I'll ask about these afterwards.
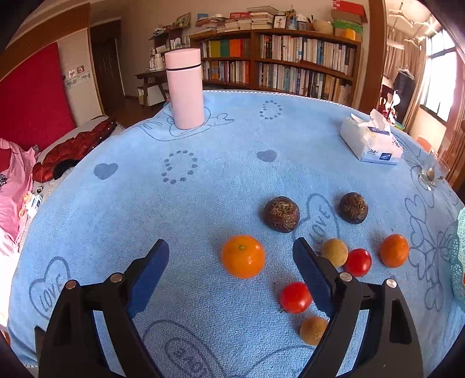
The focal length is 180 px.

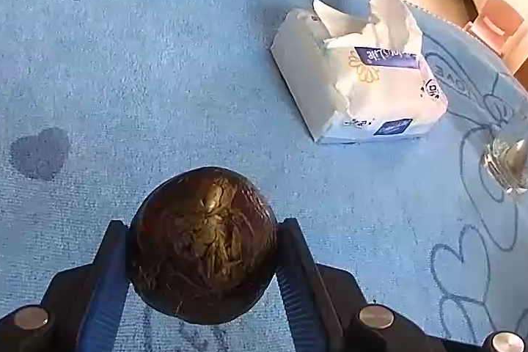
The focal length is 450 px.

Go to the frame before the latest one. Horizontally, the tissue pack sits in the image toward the right.
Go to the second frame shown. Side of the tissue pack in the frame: right.
